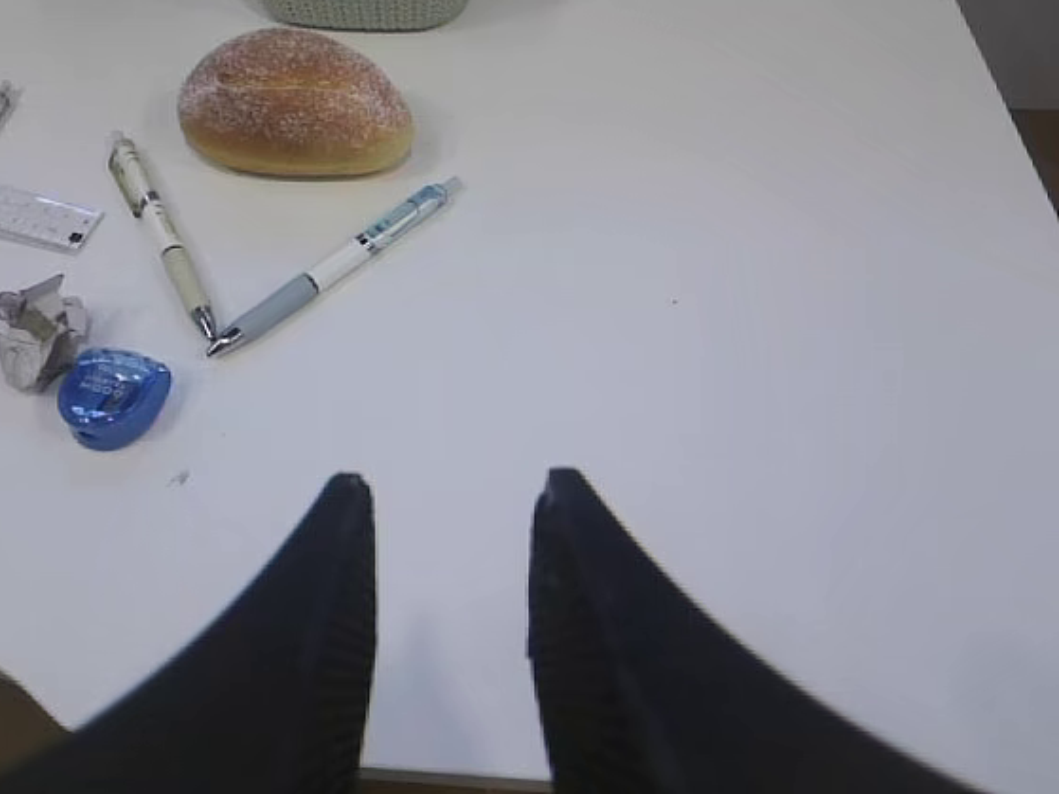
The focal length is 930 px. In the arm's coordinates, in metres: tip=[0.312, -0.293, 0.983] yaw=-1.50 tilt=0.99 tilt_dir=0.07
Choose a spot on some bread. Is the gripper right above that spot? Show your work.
Bread: at (294, 99)
Going straight down, the gripper lands at: (440, 736)
Error right in the image ≈ -0.062 m
Error up in the image ≈ 0.261 m
Image right, in the arm's axes = (cos(yaw), sin(yaw)) = (cos(-1.50), sin(-1.50)) = (0.071, -0.997)
Image up, in the arm's axes = (-sin(yaw), cos(yaw)) = (0.997, 0.071)
Move = error right * image right + error up * image up = -0.062 * (0.071, -0.997) + 0.261 * (0.997, 0.071) = (0.256, 0.080) m
Goal = tip + move = (0.312, -0.293) + (0.256, 0.080) = (0.568, -0.213) m
Length of the move = sqrt(0.256^2 + 0.080^2) = 0.268 m
Lined up (within 0.02 m)? 0.268 >= 0.02, so no
